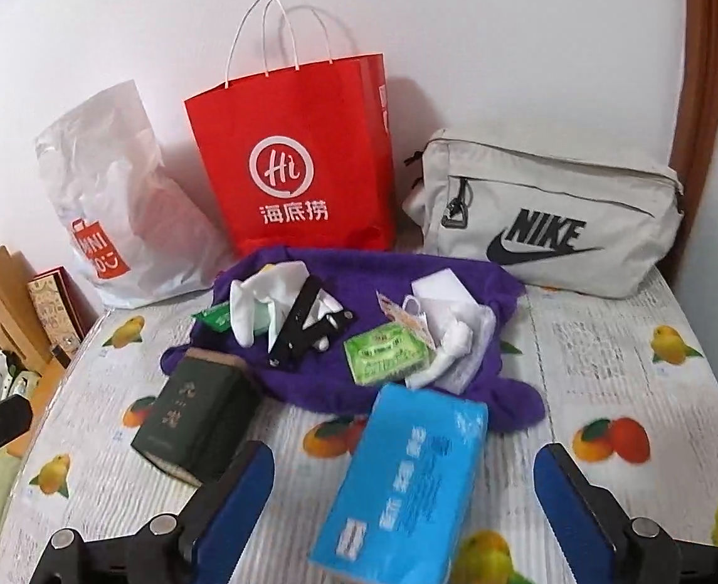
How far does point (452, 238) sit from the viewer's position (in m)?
0.462

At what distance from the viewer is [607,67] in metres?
0.414

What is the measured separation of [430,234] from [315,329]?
18.9 cm

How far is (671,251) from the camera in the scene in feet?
1.716

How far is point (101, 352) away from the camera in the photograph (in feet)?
1.602

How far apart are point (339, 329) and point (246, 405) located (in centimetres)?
13.4

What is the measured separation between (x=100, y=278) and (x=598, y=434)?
67.1cm

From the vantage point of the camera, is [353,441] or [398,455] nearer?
[398,455]

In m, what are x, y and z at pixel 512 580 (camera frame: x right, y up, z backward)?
(0.108, -0.210, -0.208)

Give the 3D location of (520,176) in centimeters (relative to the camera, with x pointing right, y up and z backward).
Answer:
(18.3, 14.0, -40.9)

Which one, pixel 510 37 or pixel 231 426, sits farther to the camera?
pixel 510 37

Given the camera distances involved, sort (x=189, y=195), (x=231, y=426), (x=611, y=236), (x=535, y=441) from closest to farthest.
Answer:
(x=535, y=441) → (x=231, y=426) → (x=611, y=236) → (x=189, y=195)

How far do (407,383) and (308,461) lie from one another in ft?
0.393

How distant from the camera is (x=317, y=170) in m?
0.448

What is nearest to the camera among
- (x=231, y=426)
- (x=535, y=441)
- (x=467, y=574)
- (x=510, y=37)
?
(x=467, y=574)

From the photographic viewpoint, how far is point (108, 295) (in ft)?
1.771

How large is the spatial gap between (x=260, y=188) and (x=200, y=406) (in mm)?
287

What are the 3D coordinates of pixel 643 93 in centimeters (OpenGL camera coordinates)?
(42.1, 33.2, -42.1)

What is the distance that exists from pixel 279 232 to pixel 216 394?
265 mm

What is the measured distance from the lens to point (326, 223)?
495mm

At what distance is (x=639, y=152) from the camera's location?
1.275 feet

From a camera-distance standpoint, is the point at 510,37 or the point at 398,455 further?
the point at 510,37

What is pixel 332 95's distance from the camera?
389mm
